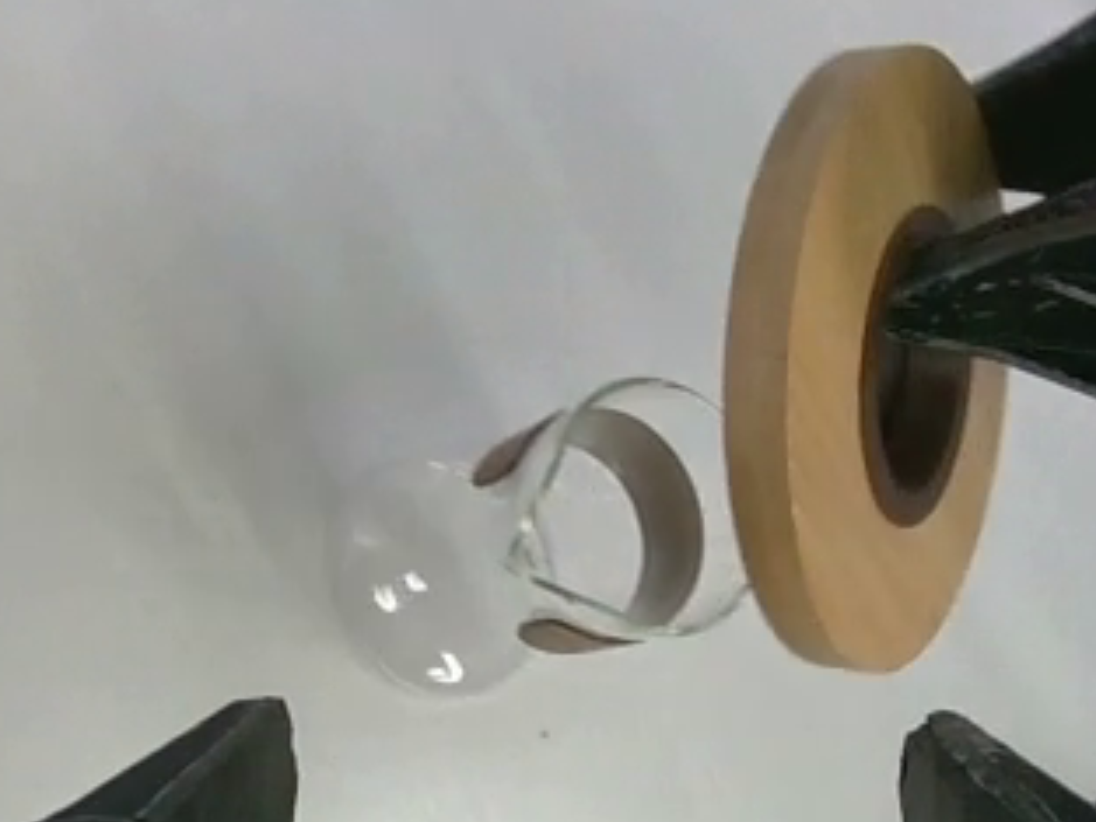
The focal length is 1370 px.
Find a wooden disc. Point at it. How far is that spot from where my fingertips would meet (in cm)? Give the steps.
Where the fingertips would meet: at (590, 748), depth ~ 14.9 cm
Wooden disc: at (863, 438), depth ~ 25.4 cm
Ahead = object depth - fingertip depth = 25.4 - 14.9 = 10.5 cm
Right of the fingertips ~ 5.1 cm
Down from the fingertips ~ -4.4 cm
Total distance = sqrt(ahead**2 + right**2 + down**2) = sqrt(10.5**2 + 5.1**2 + (-4.4)**2) = 12.5 cm
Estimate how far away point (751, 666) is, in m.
0.554
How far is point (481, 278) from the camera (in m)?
0.514
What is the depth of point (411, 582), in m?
0.480
